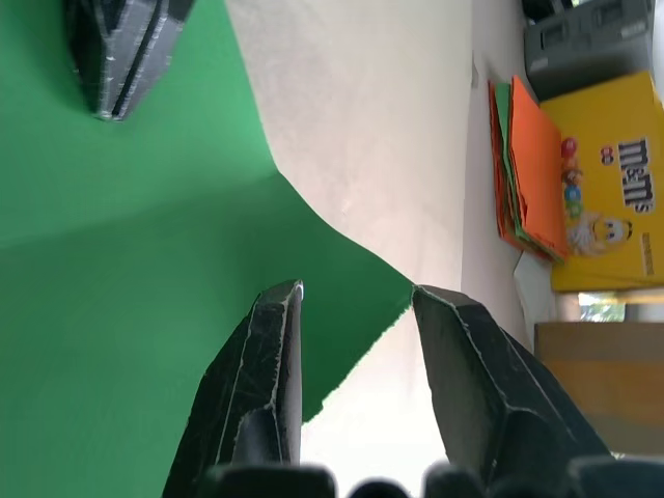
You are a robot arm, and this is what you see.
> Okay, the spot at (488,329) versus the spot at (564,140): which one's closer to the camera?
Looks like the spot at (488,329).
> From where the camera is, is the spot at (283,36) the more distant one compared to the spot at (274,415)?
Yes
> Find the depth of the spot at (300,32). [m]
Approximately 0.187 m.
